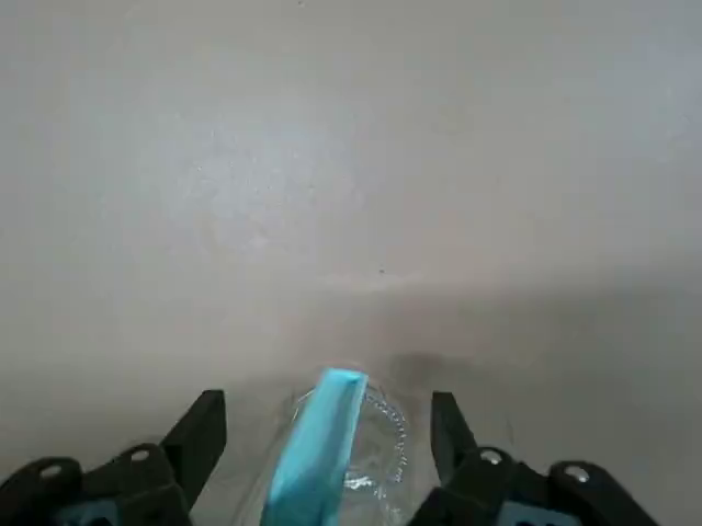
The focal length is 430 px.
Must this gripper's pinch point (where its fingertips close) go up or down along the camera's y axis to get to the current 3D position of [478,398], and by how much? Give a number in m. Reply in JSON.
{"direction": "down", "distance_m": 0.026}

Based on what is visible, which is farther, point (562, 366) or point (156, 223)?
point (156, 223)

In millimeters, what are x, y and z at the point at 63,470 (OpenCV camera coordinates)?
(-67, 47, 98)

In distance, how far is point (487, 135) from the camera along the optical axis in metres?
0.242

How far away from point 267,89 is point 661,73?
0.221 metres

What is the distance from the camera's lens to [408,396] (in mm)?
257

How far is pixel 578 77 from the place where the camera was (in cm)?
23.5

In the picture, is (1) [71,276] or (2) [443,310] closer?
(2) [443,310]

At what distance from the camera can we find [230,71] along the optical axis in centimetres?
25.6

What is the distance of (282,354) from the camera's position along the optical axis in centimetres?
26.4

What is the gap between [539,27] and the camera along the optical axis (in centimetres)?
23.5

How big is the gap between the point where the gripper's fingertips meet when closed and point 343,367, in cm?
10.5

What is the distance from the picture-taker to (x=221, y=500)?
27.5 cm

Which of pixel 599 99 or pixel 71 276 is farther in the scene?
pixel 71 276

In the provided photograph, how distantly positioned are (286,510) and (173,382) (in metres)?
0.163

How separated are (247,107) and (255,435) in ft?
0.669

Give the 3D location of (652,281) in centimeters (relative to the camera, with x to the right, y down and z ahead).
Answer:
(16.9, 0.7, 23.8)

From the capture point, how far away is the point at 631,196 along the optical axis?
0.236 metres

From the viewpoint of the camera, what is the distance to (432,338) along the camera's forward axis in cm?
25.3

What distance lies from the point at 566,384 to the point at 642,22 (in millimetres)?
204

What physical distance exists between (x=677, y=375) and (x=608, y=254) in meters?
0.079

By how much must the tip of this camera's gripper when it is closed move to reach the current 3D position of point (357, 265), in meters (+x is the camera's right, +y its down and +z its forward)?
(0.011, -0.053, 0.099)

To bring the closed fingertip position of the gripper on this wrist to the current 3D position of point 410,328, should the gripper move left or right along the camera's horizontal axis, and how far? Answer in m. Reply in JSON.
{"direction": "right", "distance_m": 0.043}

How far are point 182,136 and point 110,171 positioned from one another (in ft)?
0.175

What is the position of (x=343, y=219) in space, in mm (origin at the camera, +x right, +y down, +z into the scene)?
(-5, -29, 254)
